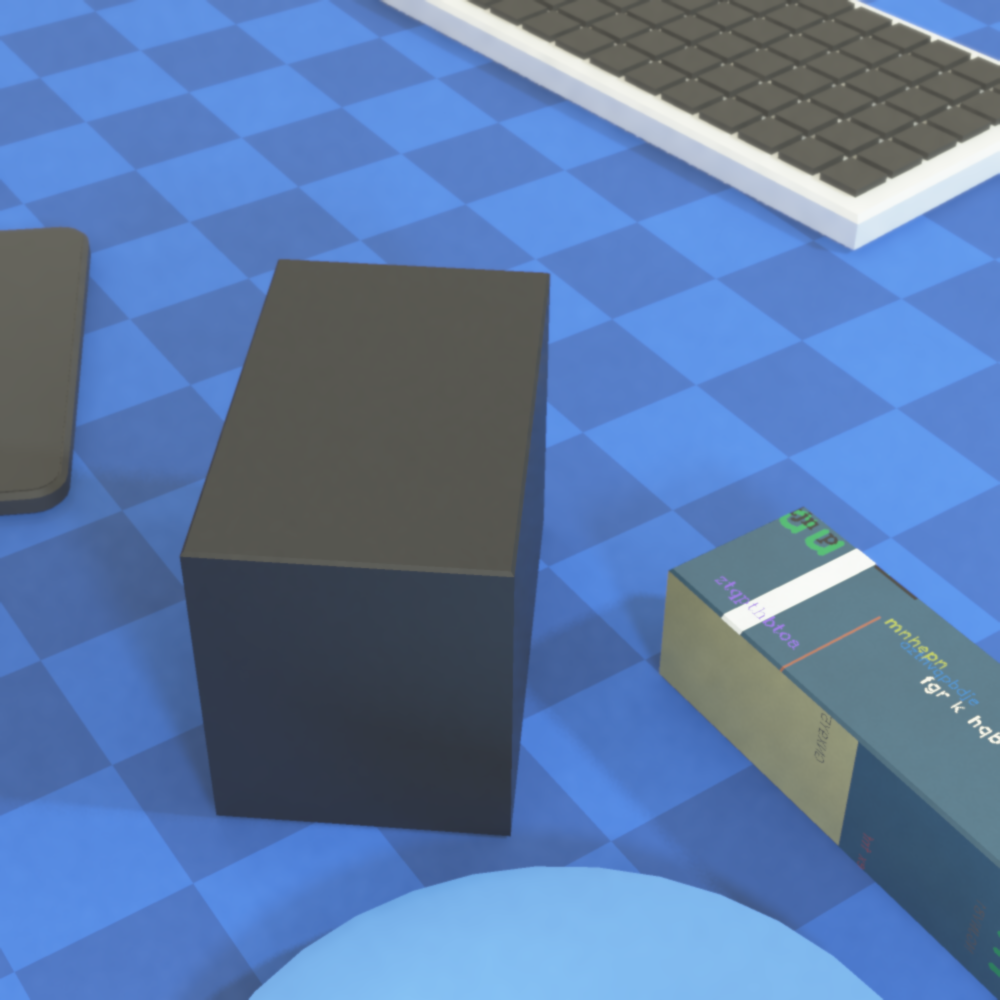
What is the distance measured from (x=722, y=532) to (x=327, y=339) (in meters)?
0.133

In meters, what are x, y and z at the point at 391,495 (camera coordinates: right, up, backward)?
(-0.023, 0.001, -0.388)

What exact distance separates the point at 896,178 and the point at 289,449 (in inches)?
12.03

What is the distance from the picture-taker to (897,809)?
0.394 metres

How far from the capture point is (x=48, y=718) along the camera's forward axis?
45.0 centimetres

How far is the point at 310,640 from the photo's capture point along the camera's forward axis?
38.6 cm

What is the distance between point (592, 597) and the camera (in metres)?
0.484

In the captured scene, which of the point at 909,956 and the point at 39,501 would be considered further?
the point at 39,501

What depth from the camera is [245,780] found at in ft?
1.367

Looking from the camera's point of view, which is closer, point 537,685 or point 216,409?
point 537,685

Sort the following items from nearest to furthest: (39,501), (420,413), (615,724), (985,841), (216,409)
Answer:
(985,841) < (420,413) < (615,724) < (39,501) < (216,409)

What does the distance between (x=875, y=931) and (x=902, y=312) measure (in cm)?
24.6

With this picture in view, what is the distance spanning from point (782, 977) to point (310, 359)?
0.173 m

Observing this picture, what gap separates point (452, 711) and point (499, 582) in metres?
0.040

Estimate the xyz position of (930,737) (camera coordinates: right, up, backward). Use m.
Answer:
(0.093, -0.051, -0.397)

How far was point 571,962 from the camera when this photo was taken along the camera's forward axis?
38.3 cm

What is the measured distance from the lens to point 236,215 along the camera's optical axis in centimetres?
63.2

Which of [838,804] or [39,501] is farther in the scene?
[39,501]

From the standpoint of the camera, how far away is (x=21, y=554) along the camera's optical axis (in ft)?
1.628

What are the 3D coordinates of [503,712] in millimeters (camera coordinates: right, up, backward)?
(1, -46, -395)

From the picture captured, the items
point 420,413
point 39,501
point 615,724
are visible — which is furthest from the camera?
point 39,501

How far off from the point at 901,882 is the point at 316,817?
0.132 metres

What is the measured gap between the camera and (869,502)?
0.515 meters
